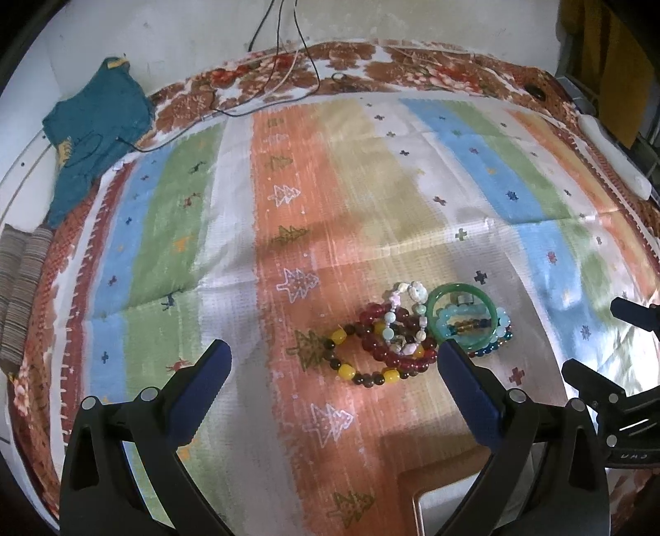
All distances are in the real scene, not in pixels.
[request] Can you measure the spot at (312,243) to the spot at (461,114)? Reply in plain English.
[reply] That's roughly 47 centimeters.
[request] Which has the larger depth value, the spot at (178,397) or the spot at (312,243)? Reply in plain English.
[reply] The spot at (312,243) is deeper.
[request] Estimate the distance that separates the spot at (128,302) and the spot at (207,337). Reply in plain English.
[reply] Around 14 centimeters, point to point.
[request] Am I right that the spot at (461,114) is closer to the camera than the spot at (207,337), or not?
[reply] No.
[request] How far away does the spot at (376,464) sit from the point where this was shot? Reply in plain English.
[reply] It's 16 centimeters away.
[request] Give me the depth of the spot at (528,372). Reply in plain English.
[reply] 19 centimeters.
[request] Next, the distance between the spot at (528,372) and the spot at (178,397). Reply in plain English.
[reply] Approximately 28 centimeters.
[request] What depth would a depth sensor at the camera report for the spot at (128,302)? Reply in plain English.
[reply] I'd estimate 24 centimeters.
